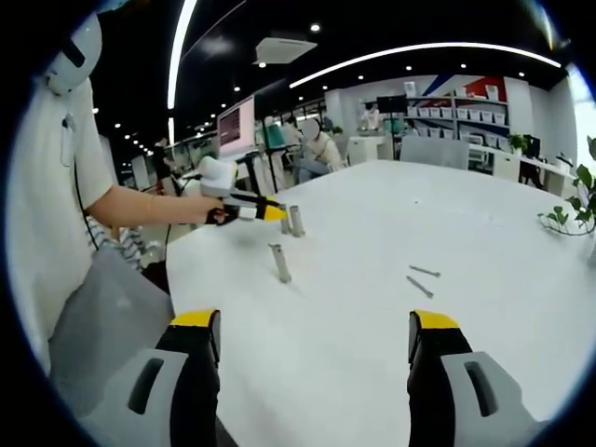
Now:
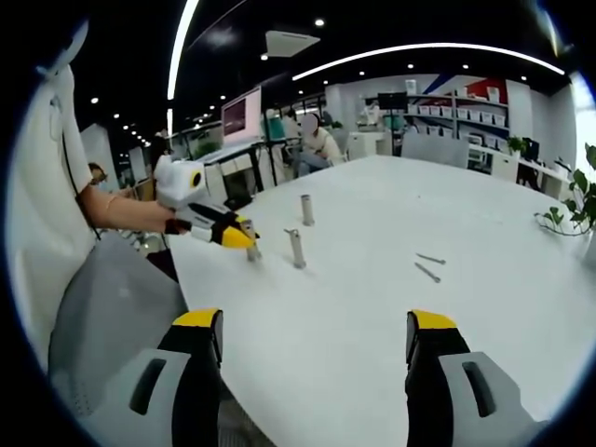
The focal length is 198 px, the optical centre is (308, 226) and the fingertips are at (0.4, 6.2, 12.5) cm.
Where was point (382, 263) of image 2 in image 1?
[372, 276]
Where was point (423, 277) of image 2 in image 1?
[416, 291]
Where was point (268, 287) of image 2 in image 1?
[258, 300]
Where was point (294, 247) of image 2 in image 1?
[278, 262]
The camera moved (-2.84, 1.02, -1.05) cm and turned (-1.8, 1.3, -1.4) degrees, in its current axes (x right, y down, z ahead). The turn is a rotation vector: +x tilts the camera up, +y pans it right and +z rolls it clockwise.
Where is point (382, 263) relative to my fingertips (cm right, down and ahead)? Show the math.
Same point in image 1: (372, 276)
Lens distortion: small
Without the rotation = (372, 276) rotated by (1.8, -1.3, 1.4) degrees = (365, 271)
Disparity in x = 365 - 382 = -17 px
Pixels from centre = 365 - 308 = 57 px
Depth = (focal length * move right - pixels from centre * move ahead) / disparity = (198 * (-2.84) - 57 * (-1.05)) / (-17) = (-562.32 - (-59.85)) / (-17) = -502.47 / (-17) = 29.6 cm
Right of the camera ~ 11.7 cm
Down from the camera ~ 5.7 cm
Offset = (right, down, depth) - fingertips = (11.7, 5.7, 29.6) - (0.4, 6.2, 12.5) = (11.3, -0.5, 17.1) cm
Between the fingers? no
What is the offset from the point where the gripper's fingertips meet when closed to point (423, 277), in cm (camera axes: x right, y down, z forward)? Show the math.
Same point in image 1: (416, 291)
Lens distortion: too large to triangulate
Depth ~ 24.4 cm
Right of the camera ~ 16.5 cm
Down from the camera ~ 7.3 cm
Offset = (right, down, depth) - fingertips = (16.5, 7.3, 24.4) - (0.4, 6.2, 12.5) = (16.1, 1.1, 11.9) cm
Between the fingers? no
